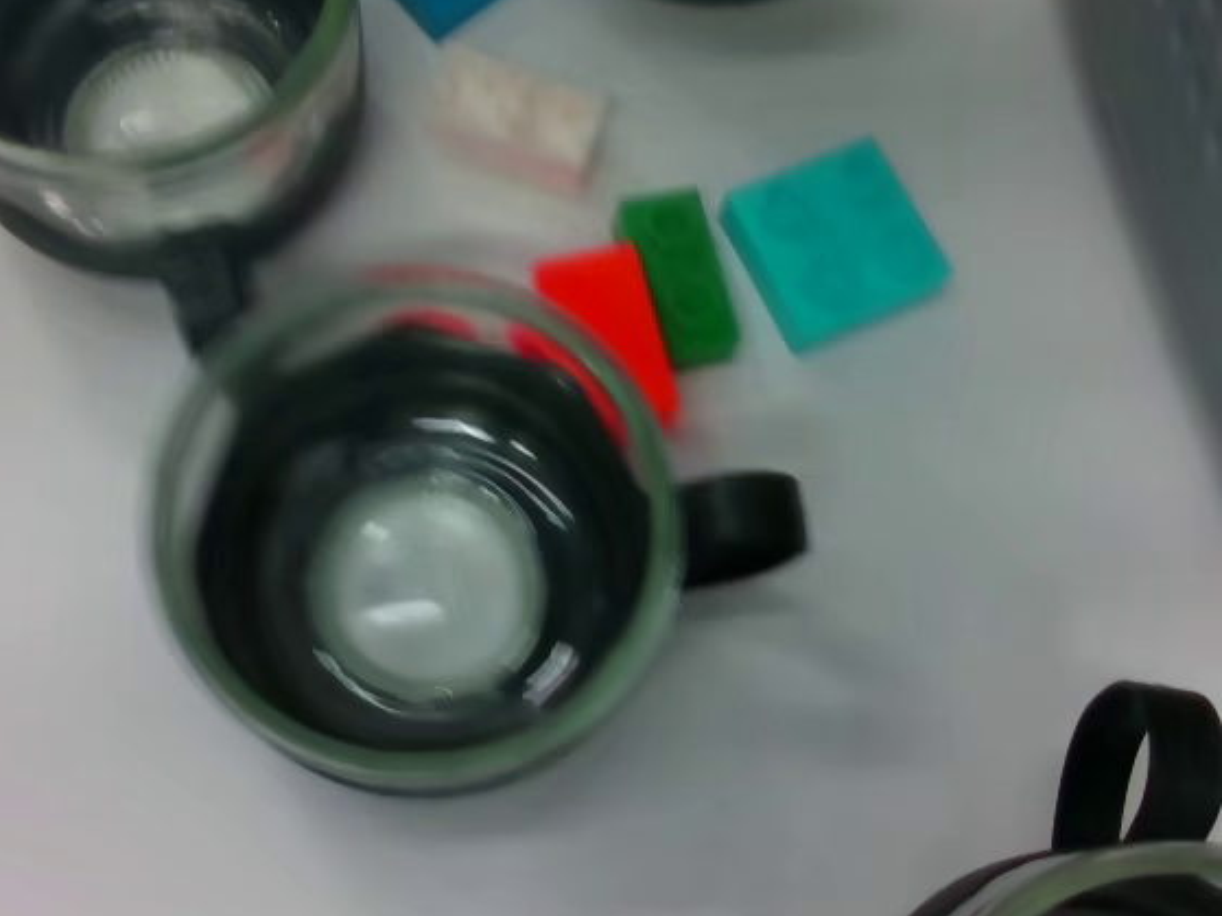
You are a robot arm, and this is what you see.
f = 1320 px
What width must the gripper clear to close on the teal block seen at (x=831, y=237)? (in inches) roughly 1.3 in
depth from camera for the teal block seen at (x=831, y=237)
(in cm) 24.9 cm from the camera.
